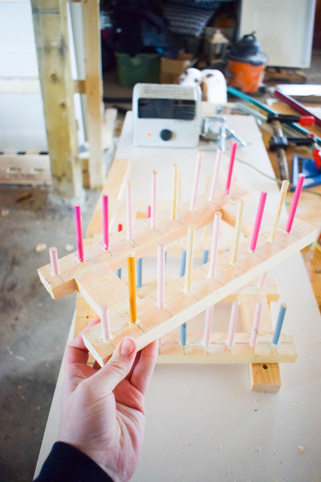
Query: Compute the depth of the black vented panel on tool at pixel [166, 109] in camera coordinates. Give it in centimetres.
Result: 234.4 cm
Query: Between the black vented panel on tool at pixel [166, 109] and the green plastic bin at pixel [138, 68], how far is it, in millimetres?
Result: 2175 mm
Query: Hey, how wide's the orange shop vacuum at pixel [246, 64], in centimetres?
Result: 27.7 cm
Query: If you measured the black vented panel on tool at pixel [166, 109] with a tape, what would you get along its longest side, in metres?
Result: 0.239 m
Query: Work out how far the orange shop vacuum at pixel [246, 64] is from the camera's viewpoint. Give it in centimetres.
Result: 398.5 cm
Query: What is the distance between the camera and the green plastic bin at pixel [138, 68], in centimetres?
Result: 435.7 cm
